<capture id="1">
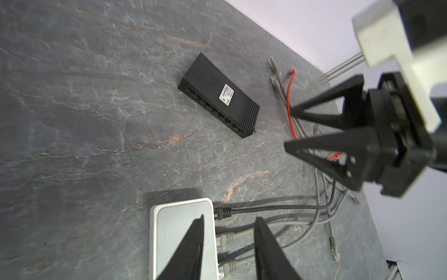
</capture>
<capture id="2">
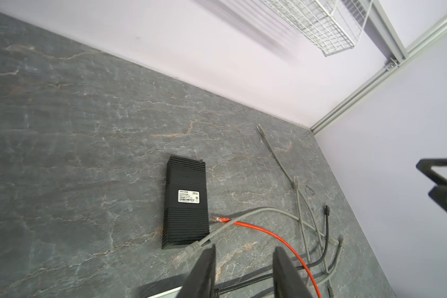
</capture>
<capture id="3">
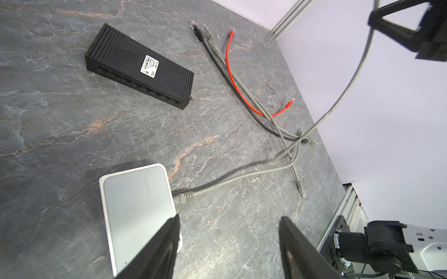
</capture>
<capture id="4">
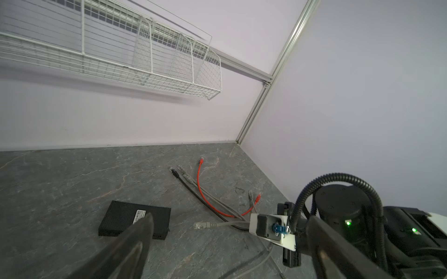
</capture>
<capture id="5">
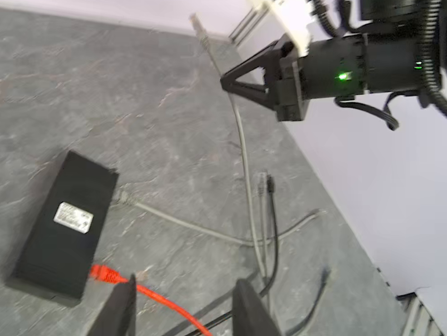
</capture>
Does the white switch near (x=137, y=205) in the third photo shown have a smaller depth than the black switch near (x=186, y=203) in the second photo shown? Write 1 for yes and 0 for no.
1
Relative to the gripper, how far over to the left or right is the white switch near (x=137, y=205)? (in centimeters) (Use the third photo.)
10 cm left
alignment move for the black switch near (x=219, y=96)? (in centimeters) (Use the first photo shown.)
1 cm left / 3 cm up
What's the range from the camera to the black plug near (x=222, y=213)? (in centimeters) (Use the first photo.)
21 cm
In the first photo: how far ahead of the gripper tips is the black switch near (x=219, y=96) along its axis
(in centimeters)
20 cm
